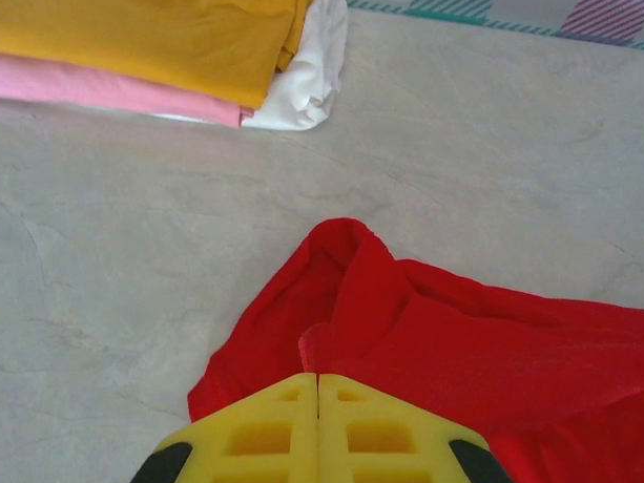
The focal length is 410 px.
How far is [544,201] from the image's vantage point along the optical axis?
0.340 meters

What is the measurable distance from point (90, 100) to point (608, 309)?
40.5 cm

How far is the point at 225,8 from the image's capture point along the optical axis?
12.87 inches

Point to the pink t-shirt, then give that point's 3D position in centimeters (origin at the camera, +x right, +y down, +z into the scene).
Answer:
(90,87), at (-17.1, -11.4, 29.9)

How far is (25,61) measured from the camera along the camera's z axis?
290mm

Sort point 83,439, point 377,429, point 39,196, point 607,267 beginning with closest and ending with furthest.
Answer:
point 377,429, point 83,439, point 39,196, point 607,267

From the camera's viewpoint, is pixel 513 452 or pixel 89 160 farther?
pixel 89 160

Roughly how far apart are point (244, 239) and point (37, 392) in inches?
5.97

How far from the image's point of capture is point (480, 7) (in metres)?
0.451

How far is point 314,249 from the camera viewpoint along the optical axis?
0.283 meters

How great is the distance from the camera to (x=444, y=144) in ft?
1.164

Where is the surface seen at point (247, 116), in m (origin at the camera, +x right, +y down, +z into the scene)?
(-0.057, -0.096, 0.313)

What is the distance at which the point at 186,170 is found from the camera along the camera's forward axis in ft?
1.019

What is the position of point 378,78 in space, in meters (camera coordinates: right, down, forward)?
(0.053, -0.151, 0.382)

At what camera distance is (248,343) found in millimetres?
251

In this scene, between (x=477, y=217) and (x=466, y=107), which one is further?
(x=466, y=107)

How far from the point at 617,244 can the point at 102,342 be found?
1.257 feet

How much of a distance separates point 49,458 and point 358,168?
274 mm
